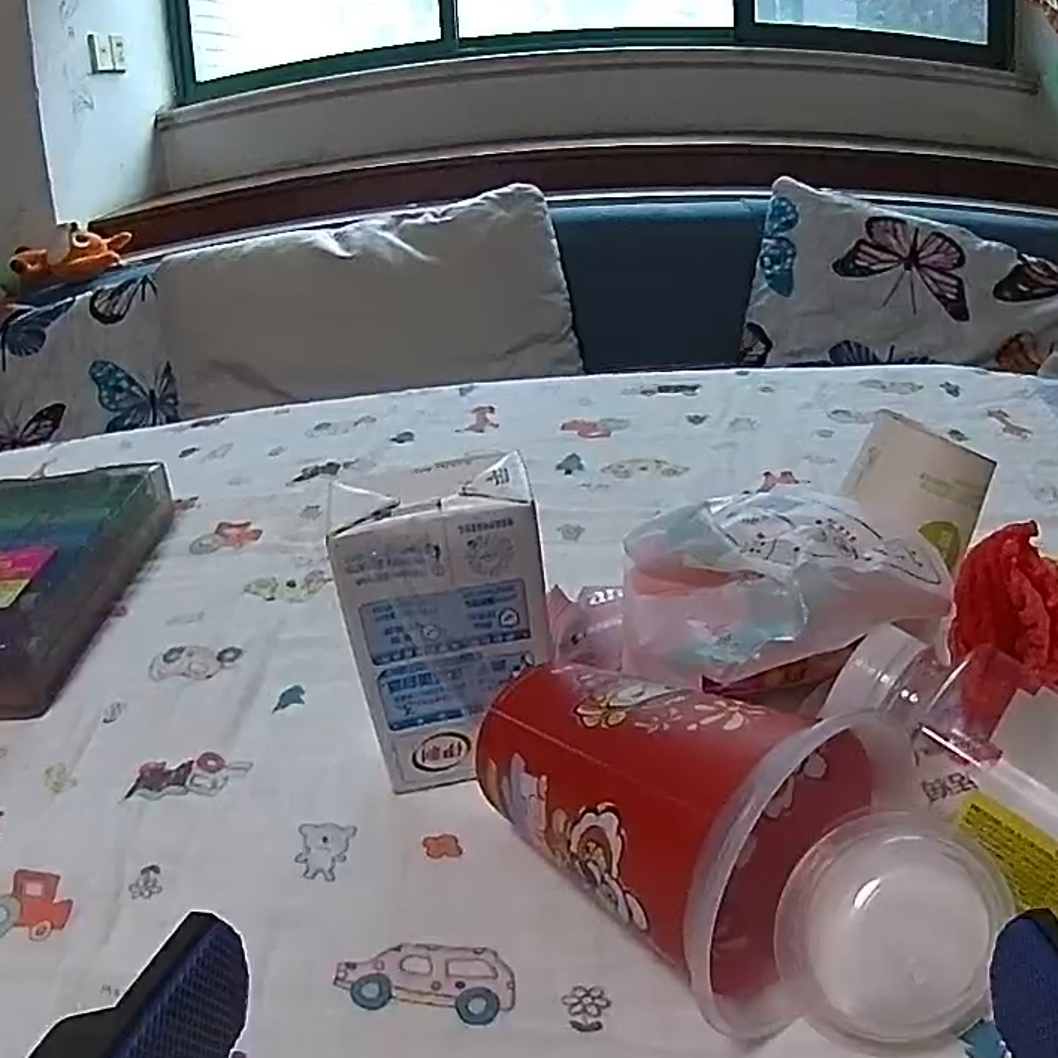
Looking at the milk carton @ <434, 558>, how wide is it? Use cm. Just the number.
6
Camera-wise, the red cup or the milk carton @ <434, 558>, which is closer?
red cup
